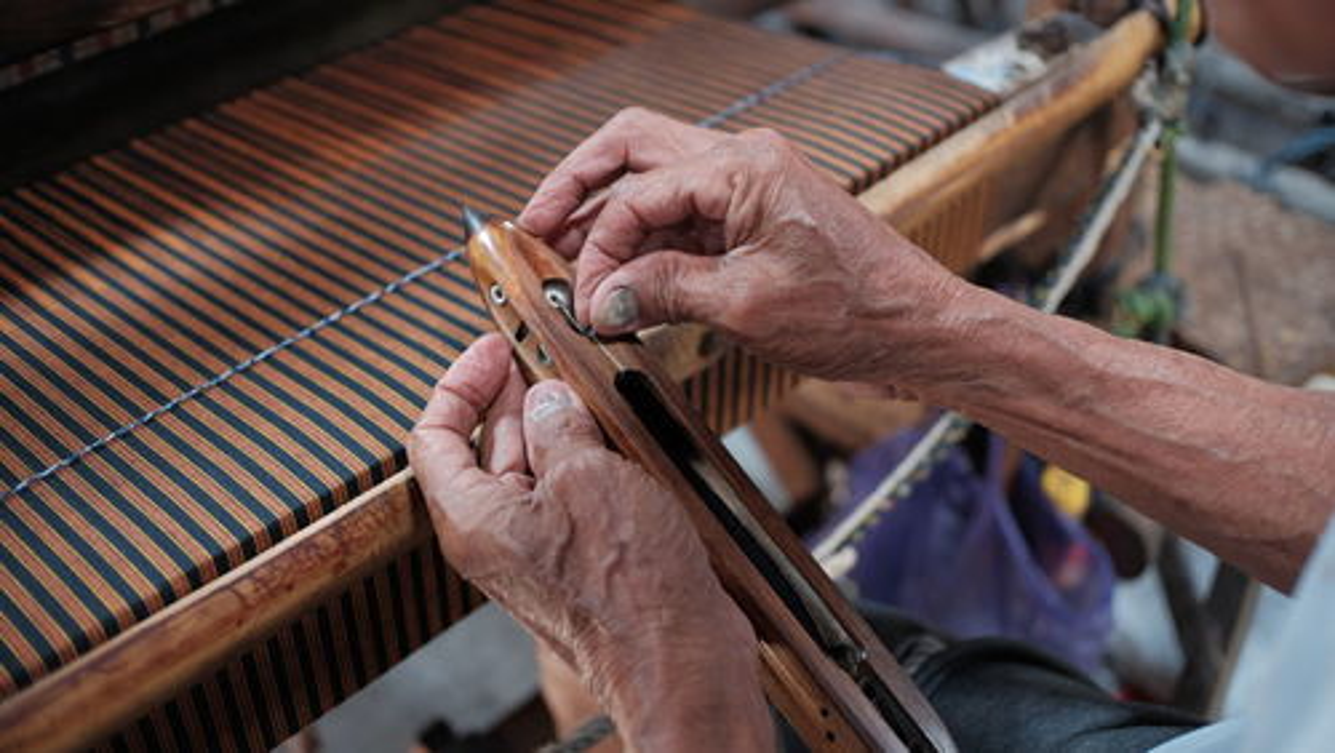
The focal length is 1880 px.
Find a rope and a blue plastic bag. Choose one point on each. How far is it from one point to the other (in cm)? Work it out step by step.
Rope: at (1047, 305), depth ≈ 122.4 cm
Blue plastic bag: at (983, 556), depth ≈ 154.5 cm
Offset in the image plane ≈ 19.4 cm
Depth offset = 154.5 − 122.4 = 32.1 cm
Straight-line distance = √(offset in the image plane² + depth offset²) = √(19.4² + 32.1²) = 37.5 cm
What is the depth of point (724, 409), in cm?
111.8
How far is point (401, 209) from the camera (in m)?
1.106
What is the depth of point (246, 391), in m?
0.972
